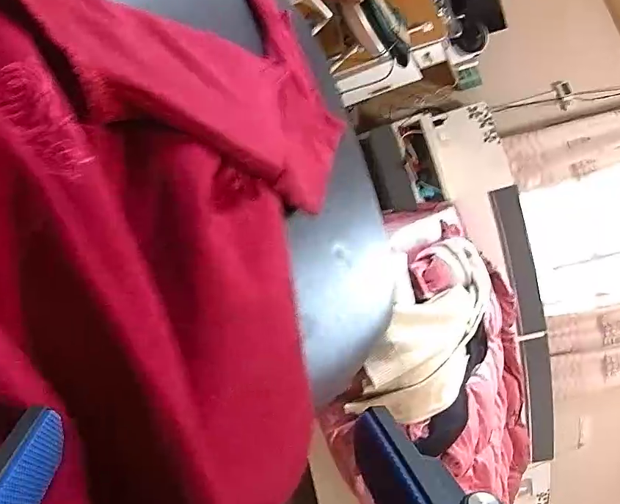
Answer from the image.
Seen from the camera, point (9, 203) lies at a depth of 5.4 inches.
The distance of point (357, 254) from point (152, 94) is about 16.5 inches.
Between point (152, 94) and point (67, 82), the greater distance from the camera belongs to point (152, 94).
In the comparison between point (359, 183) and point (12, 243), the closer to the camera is point (12, 243).
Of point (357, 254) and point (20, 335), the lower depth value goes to point (20, 335).
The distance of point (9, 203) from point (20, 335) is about 2.0 inches.
